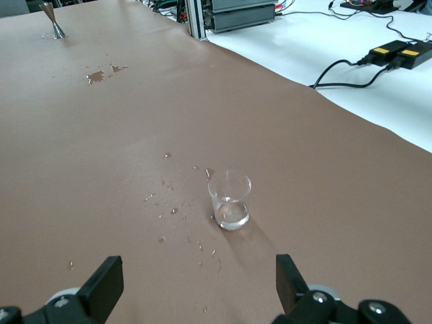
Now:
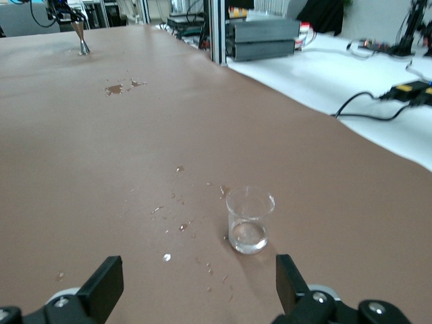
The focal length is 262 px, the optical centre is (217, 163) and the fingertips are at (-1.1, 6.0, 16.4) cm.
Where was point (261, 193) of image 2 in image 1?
[240, 176]
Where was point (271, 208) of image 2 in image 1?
[248, 190]
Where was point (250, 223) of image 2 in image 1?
[233, 203]
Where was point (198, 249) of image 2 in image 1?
[189, 229]
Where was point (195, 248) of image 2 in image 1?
[186, 229]
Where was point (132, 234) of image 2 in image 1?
[129, 222]
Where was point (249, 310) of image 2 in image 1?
[235, 277]
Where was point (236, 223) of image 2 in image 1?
[221, 203]
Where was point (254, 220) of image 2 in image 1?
[234, 202]
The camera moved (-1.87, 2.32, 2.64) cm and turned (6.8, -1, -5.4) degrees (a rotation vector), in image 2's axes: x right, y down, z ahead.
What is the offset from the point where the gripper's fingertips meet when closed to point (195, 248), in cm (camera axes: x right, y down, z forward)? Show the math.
In image 1: (186, 229)
Lens distortion: small
Corrected for the turn = (186, 229) rotated by (-6.8, 1, 5.4) degrees = (182, 260)
Disparity in x = 182 - 195 = -13 px
Pixels from centre = 182 - 217 = -35 px
Depth = (focal length * move right - pixels from centre * move ahead) / disparity = (262 * (-1.87) - (-35) * 2.64) / (-13) = (-489.94 - (-92.4)) / (-13) = -397.54 / (-13) = 30.6 cm
Right of the camera ~ -2.6 cm
Down from the camera ~ 10.1 cm
Offset = (right, down, depth) - fingertips = (-2.6, 10.1, 30.6) - (-1.1, 6.0, 16.4) = (-1.5, 4.1, 14.2) cm
Between the fingers? no
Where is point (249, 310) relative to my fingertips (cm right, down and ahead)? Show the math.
In image 1: (235, 277)
Lens distortion: small
Corrected for the turn = (235, 277) rotated by (-6.8, 1, 5.4) degrees = (228, 318)
Disparity in x = 228 - 249 = -21 px
Pixels from centre = 228 - 217 = 11 px
Depth = (focal length * move right - pixels from centre * move ahead) / disparity = (262 * (-1.87) - 11 * 2.64) / (-21) = (-489.94 - 29.04) / (-21) = -518.98 / (-21) = 24.7 cm
Right of the camera ~ 3.0 cm
Down from the camera ~ 14.1 cm
Offset = (right, down, depth) - fingertips = (3.0, 14.1, 24.7) - (-1.1, 6.0, 16.4) = (4.1, 8.1, 8.3) cm
Between the fingers? no
